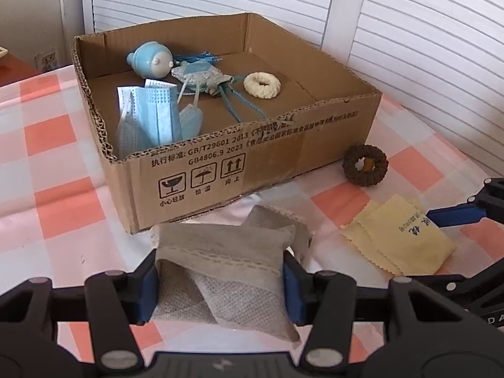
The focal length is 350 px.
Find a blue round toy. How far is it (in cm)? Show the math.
Location: (151, 60)
Edge pixels: (136, 73), (168, 49)
Span in pixels = √((168 − 136)² + (73 − 49)²) = 40 px
Actual span ≈ 4.6 cm
Distance from the camera = focal length × actual span / span in pixels = 350 × 4.6 / 40 = 40.2 cm
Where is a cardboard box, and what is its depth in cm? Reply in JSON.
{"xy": [322, 112], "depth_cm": 27.4}
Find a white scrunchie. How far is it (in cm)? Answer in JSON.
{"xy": [263, 85], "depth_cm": 39.8}
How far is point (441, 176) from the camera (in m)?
0.336
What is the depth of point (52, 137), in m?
0.341
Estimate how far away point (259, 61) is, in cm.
47.1
